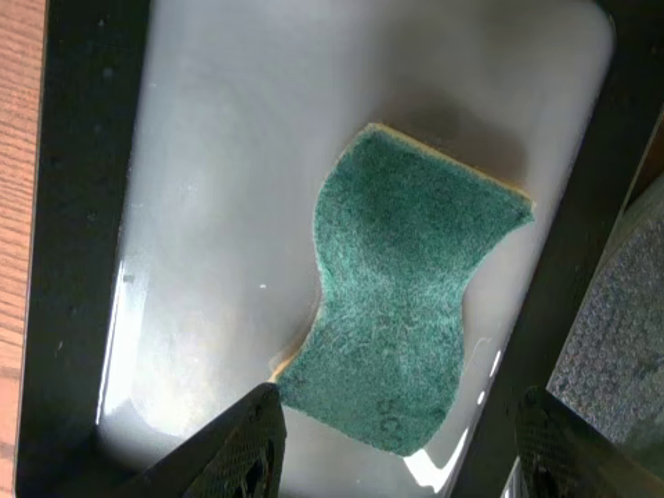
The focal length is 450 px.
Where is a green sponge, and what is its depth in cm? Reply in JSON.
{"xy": [414, 215], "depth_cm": 15.5}
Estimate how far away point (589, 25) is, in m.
0.165
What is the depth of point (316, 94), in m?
0.174
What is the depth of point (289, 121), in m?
0.177
